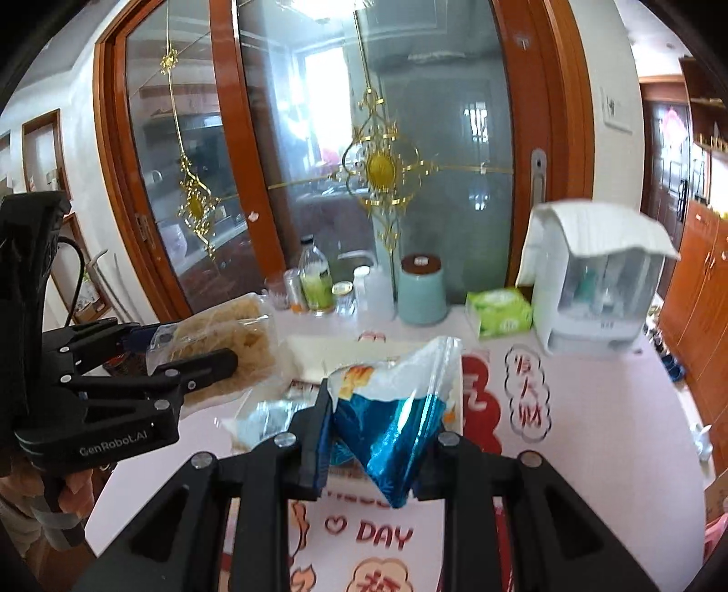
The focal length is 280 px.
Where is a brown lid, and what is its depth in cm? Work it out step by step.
Pixel: (418, 264)
Edges: (401, 264), (441, 264)
Span in pixels = 441 − 401 = 40 px
Real span ≈ 8.6 cm
Depth = focal length × real span / span in pixels = 280 × 8.6 / 40 = 60.2 cm
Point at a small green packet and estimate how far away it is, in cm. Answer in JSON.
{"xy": [496, 313], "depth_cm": 52.2}
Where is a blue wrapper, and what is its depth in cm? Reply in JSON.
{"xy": [390, 410], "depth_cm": 7.6}
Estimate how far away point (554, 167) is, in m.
0.422
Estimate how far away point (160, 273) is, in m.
1.011
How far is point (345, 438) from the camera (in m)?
0.083
